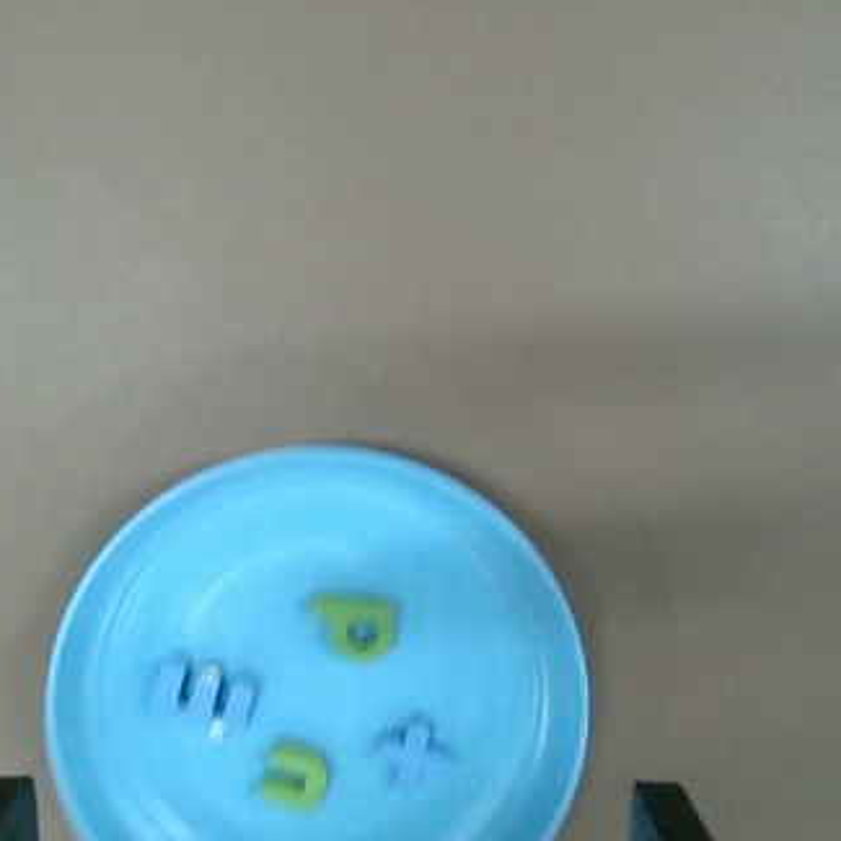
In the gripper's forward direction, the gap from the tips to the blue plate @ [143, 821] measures 21.9 cm.
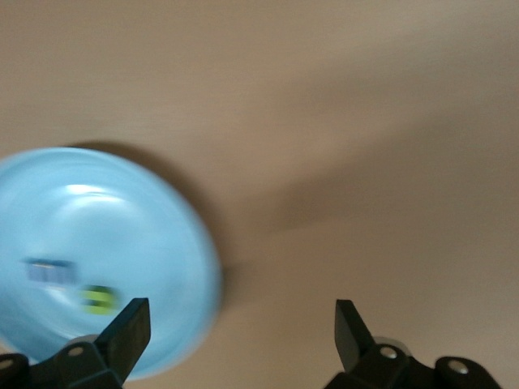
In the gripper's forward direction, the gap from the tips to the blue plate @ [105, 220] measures 9.0 cm.
